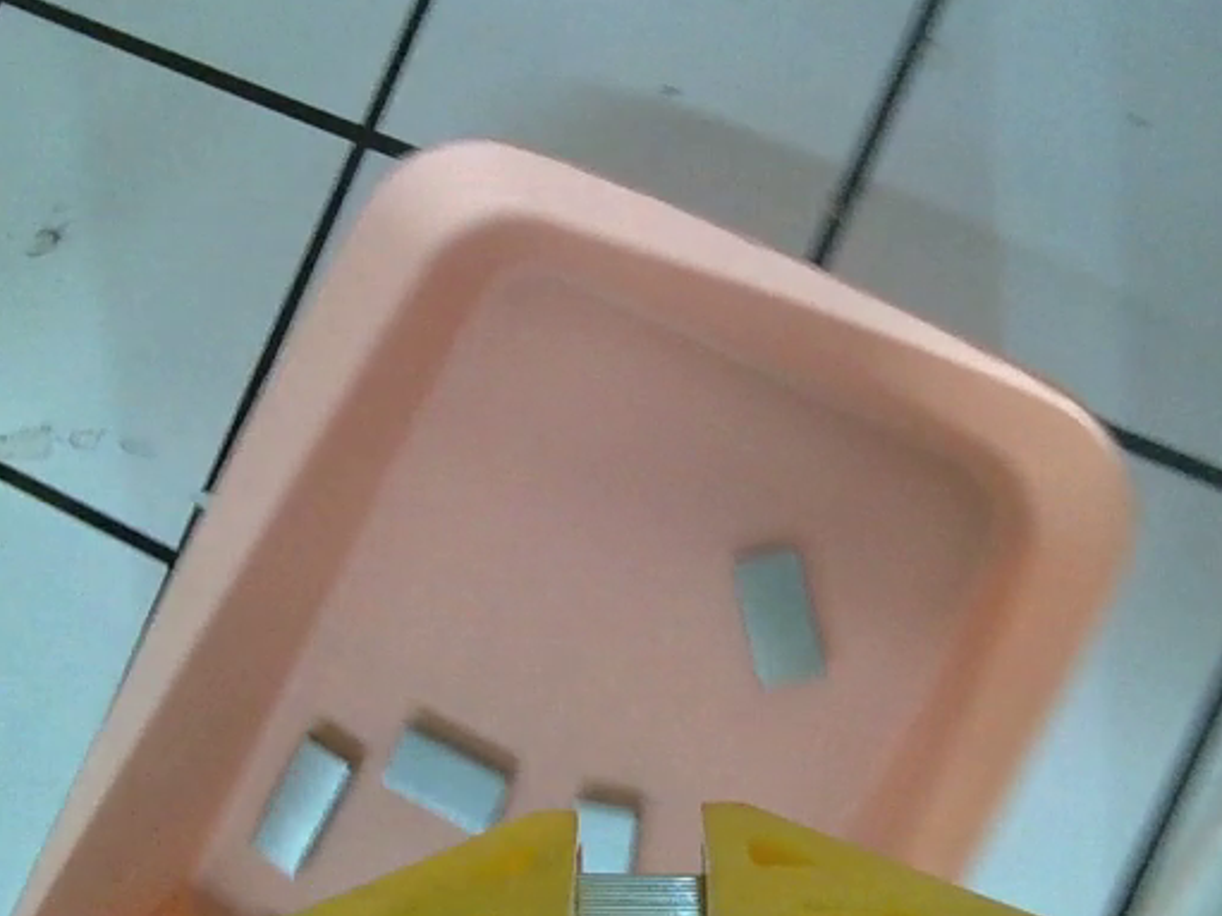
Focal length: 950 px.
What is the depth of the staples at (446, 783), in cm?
19.8
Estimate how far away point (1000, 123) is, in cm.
18.1
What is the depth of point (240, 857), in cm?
19.6
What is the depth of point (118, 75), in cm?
21.2
